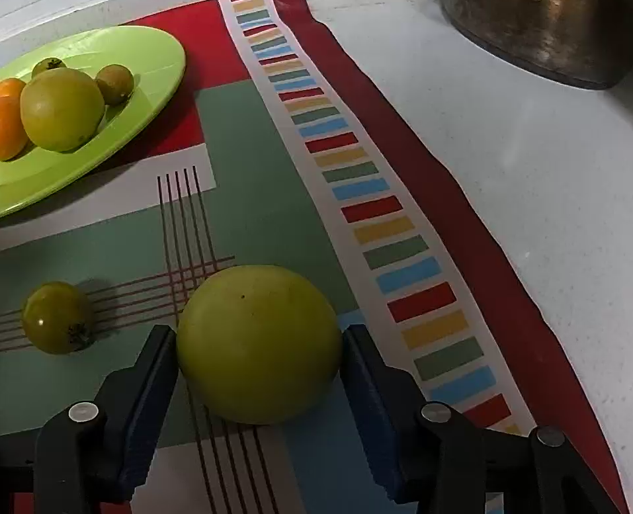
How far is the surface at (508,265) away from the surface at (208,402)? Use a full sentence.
The surface at (508,265) and the surface at (208,402) are 5.1 in apart.

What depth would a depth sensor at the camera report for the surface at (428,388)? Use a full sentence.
The distance from the camera to the surface at (428,388) comes out to 5.2 in.

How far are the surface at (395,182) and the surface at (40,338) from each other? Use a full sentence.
The surface at (395,182) and the surface at (40,338) sit about 6.5 in from each other.

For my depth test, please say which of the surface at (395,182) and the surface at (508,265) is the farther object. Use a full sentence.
Of the surface at (395,182) and the surface at (508,265), the more remote from the camera is the surface at (395,182).

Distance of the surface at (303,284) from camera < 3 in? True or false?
false

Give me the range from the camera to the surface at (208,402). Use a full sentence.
The surface at (208,402) appears at a camera distance of 4.2 in.

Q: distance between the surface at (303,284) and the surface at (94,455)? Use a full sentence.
A string stretched from the surface at (303,284) to the surface at (94,455) would measure 2.7 in.

